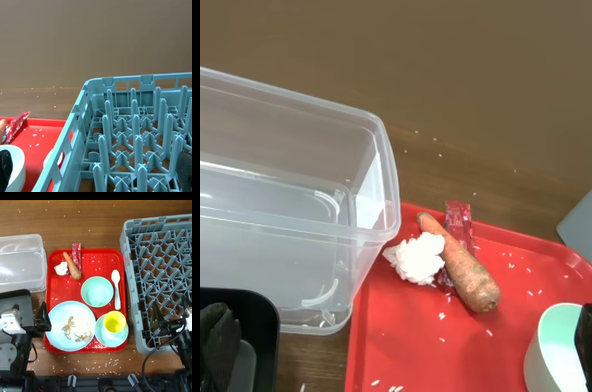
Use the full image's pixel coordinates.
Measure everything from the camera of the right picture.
Query: Left/right offset of the red tray at pixel [495, 348] with respect to the end effector? Answer in mm. A rough figure will do. Leave out the unit. Positive means right.
Result: 77
Query: Tell me which way, left or right, the TCP should go for the tub at pixel [222, 196].
Result: left
Query: The tub at pixel [222, 196]: how far in front of the fingers, along the direction the hand points? Answer in mm. A rough figure will do. Leave out the unit.
Result: 236
